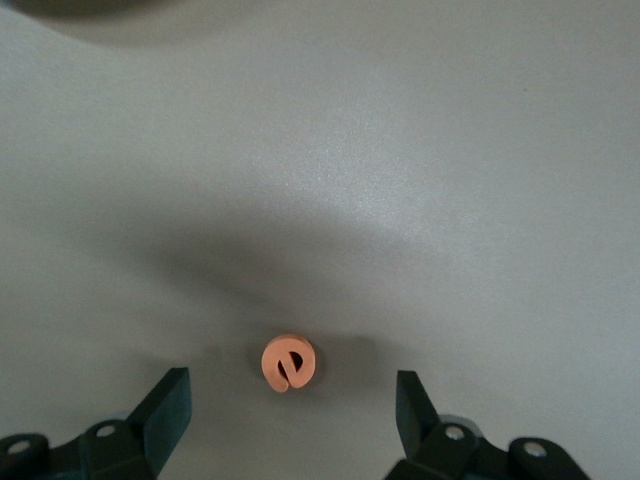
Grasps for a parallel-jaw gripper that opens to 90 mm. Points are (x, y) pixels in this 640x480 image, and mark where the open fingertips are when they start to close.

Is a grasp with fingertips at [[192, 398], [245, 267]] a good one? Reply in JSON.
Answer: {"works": false, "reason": "misses"}

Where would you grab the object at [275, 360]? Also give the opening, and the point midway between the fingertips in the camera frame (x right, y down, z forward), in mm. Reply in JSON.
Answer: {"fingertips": [[242, 351], [337, 365]], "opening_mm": 47, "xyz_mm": [-16, 57, 188]}

